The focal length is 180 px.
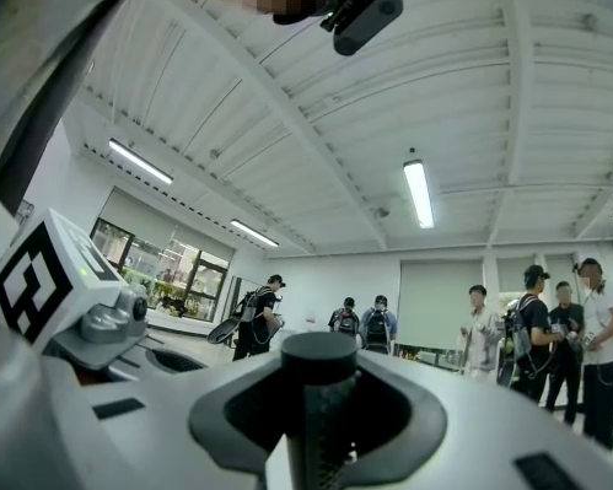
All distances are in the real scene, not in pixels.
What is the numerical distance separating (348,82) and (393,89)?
1.221 feet

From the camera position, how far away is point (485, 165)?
1439 mm

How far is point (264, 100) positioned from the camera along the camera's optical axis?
4.501 ft

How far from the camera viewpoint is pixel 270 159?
2263mm

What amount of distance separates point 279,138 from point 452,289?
356.1 centimetres

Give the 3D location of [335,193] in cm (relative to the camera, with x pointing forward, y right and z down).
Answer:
(261.0, 41.7, -74.7)

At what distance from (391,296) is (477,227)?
1965 millimetres

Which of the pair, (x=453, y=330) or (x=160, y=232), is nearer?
(x=453, y=330)

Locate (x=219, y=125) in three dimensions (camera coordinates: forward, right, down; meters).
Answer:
(1.893, -1.027, -1.383)

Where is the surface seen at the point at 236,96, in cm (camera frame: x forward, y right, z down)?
(152.6, -70.6, -145.4)

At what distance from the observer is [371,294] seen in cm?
345.5

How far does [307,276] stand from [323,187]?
8.387 feet

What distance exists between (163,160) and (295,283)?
3.730 metres

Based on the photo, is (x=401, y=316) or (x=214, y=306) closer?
(x=401, y=316)

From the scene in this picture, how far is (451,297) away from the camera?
8.595 feet

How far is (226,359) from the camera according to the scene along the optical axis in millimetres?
3019

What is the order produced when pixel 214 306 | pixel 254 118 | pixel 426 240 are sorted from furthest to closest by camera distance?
1. pixel 214 306
2. pixel 426 240
3. pixel 254 118

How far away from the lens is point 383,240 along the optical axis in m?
3.221

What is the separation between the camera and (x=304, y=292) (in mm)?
4404

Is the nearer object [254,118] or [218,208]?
[254,118]

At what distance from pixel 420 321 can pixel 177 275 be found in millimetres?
5356

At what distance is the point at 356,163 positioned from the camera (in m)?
2.046

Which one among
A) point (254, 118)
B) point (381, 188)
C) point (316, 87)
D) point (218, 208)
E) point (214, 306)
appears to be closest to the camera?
point (316, 87)
